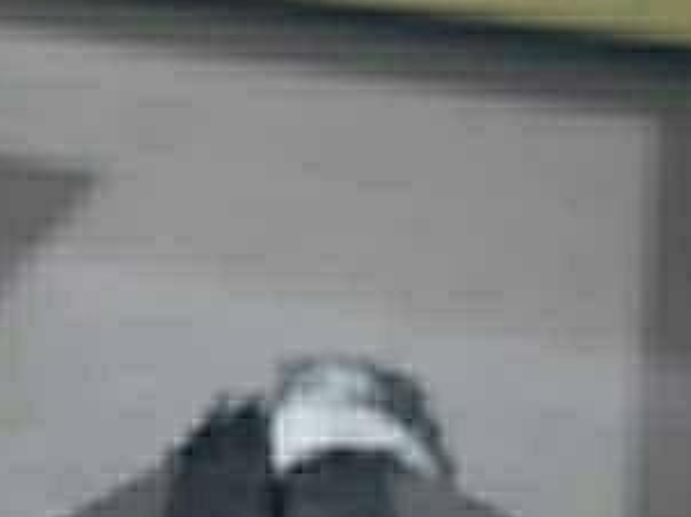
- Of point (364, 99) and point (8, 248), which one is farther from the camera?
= point (364, 99)
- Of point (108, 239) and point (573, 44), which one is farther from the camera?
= point (573, 44)
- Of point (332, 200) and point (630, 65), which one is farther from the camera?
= point (630, 65)
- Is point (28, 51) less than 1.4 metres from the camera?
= no
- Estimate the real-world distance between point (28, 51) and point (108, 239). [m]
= 0.89
